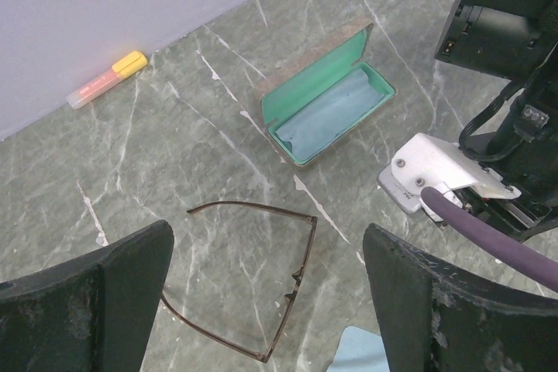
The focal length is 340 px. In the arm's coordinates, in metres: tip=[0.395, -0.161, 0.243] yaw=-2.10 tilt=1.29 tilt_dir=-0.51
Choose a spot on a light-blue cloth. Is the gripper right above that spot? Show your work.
Light-blue cloth: pixel (361, 352)
Going straight down, the gripper lands at: (283, 287)
Error right in the image: about 0.078 m
Error up in the image: about -0.062 m
Image right, in the arm's axes = (cos(yaw), sin(yaw)) = (cos(-2.10), sin(-2.10)) = (-0.505, -0.863)
Image up, in the arm's axes = (-sin(yaw), cos(yaw)) = (0.863, -0.505)
Move = error right * image right + error up * image up = 0.078 * (-0.505, -0.863) + (-0.062) * (0.863, -0.505) = (-0.093, -0.036) m
New position = tip + move = (0.395, -0.161) + (-0.093, -0.036) = (0.302, -0.197) m
Distance to move = sqrt((-0.093)^2 + (-0.036)^2) = 0.100 m
Lined up (within 0.02 m)? 0.100 >= 0.02, so no
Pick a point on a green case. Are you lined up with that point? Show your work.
Green case: pixel (304, 79)
Going straight down, the gripper lands at: (283, 287)
Error right in the image: about 0.025 m
Error up in the image: about 0.223 m
Image right, in the arm's axes = (cos(yaw), sin(yaw)) = (cos(-2.10), sin(-2.10)) = (-0.505, -0.863)
Image up, in the arm's axes = (-sin(yaw), cos(yaw)) = (0.863, -0.505)
Move = error right * image right + error up * image up = 0.025 * (-0.505, -0.863) + 0.223 * (0.863, -0.505) = (0.180, -0.134) m
New position = tip + move = (0.395, -0.161) + (0.180, -0.134) = (0.575, -0.295) m
Distance to move = sqrt(0.180^2 + (-0.134)^2) = 0.224 m
Lined up (within 0.02 m)? 0.224 >= 0.02, so no
